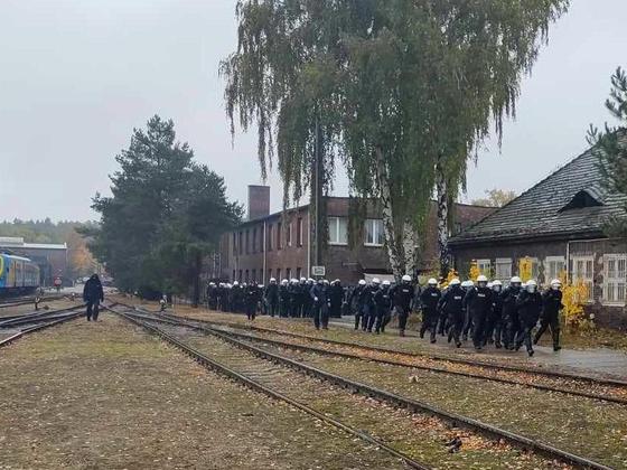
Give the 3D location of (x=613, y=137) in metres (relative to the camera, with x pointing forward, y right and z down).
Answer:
(13.19, 4.62, -1.51)

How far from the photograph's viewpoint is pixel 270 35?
107 ft

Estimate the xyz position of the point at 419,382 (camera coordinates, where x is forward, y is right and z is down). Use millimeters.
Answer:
(14015, 1731, 2409)

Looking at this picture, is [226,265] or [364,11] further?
[226,265]

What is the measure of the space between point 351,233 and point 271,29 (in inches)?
327

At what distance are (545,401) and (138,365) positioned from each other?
8.27 metres

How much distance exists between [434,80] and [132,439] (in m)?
21.0

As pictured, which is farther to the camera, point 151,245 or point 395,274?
point 151,245

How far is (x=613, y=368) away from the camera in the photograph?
16221 millimetres

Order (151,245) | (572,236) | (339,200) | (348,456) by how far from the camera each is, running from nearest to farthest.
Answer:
(348,456)
(572,236)
(339,200)
(151,245)

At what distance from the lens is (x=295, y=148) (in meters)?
31.8

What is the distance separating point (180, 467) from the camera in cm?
794

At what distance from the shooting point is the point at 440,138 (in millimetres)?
27994

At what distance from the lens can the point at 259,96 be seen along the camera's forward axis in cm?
3345

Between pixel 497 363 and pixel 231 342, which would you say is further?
pixel 231 342

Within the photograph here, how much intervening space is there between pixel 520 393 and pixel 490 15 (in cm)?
1942

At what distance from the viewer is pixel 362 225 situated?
107 ft

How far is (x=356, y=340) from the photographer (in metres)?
22.9

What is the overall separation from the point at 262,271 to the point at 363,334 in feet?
114

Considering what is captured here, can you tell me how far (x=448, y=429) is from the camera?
32.1 ft

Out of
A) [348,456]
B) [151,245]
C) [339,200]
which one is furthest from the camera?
[151,245]

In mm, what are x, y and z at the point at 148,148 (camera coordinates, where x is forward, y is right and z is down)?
(68695, -13224, -6949)

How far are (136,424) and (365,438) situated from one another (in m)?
2.86
